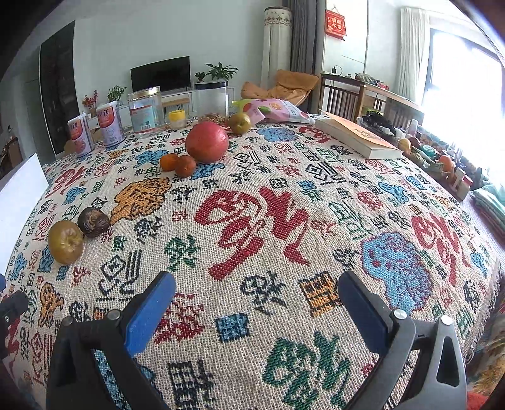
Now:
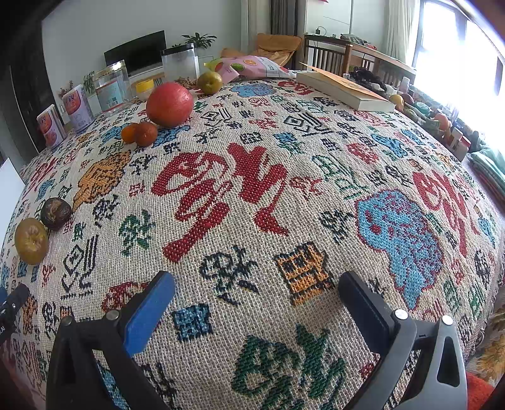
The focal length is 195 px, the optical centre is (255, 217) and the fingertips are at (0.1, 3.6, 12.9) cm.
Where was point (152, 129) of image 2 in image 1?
[193, 163]
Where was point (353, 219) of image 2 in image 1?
[359, 255]
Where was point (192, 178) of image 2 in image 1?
[231, 214]
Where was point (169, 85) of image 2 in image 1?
[209, 125]
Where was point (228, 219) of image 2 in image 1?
[263, 250]
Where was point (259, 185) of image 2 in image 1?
[287, 225]
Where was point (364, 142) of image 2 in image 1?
[371, 190]
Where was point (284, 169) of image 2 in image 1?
[306, 213]
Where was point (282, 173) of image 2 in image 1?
[304, 216]
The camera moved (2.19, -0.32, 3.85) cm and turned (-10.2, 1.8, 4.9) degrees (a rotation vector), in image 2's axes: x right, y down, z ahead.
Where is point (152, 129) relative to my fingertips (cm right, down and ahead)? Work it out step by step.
In image 1: (193, 163)
Lens distortion: too large to triangulate
Depth by eye: about 19.5 cm
Right of the camera: about -12.4 cm
Down from the camera: about -10.6 cm
From the fingertips = (right, down, depth) - fingertips = (-12.4, -10.6, 19.5) - (0.1, 3.6, 12.9) = (-12.5, -14.2, 6.6) cm
Between the fingers? no
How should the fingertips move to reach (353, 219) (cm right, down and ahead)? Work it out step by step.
In image 1: (359, 255)
Lens distortion: too large to triangulate
Depth by eye: about 13.7 cm
Right of the camera: about 7.6 cm
Down from the camera: about 0.2 cm
From the fingertips = (right, down, depth) - fingertips = (7.6, 0.2, 13.7) - (0.1, 3.6, 12.9) = (7.5, -3.4, 0.8) cm
Between the fingers? no
